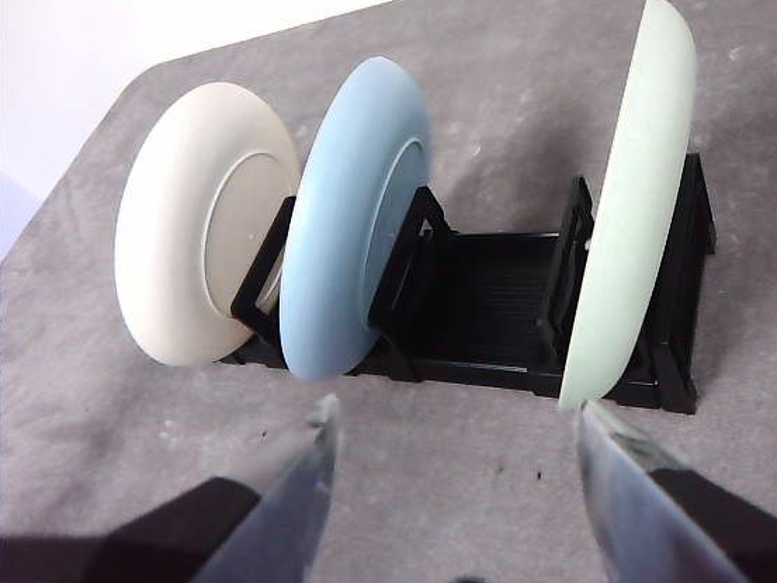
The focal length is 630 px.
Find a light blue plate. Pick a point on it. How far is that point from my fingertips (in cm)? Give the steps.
Where the fingertips would meet: pixel (458, 419), depth ≈ 13.4 cm
Light blue plate: pixel (368, 162), depth ≈ 31.6 cm
Ahead = object depth − fingertip depth = 31.6 − 13.4 = 18.2 cm
Right of the fingertips ≈ -4.5 cm
Down from the fingertips ≈ -9.3 cm
Total distance = √(ahead² + right² + down²) = √(18.2² + (-4.5)² + (-9.3)²) = 20.9 cm
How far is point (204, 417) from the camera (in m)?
0.510
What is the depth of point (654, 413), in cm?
35.7
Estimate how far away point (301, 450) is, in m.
0.104
